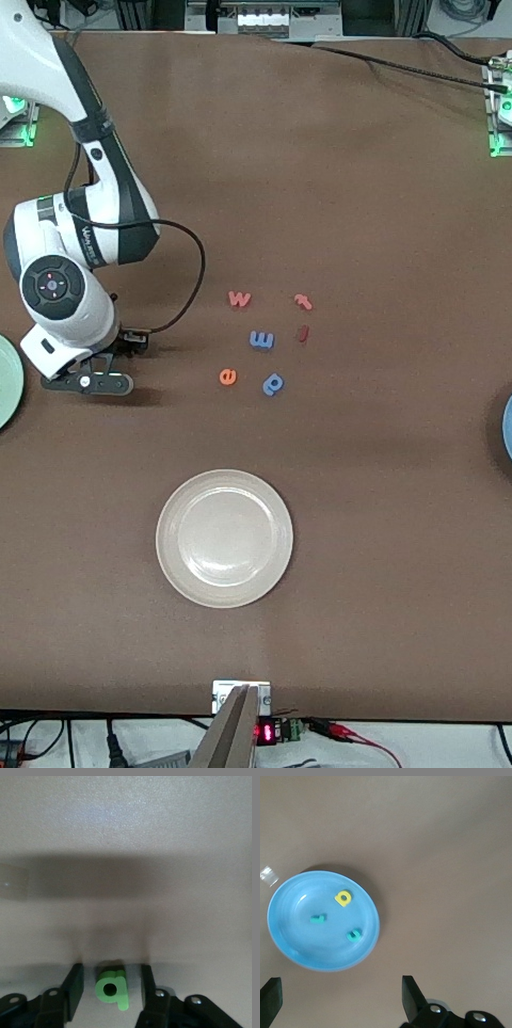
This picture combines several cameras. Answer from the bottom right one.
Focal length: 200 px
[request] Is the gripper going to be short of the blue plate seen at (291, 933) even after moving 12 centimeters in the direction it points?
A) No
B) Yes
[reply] B
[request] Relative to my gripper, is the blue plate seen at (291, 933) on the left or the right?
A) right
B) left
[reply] B
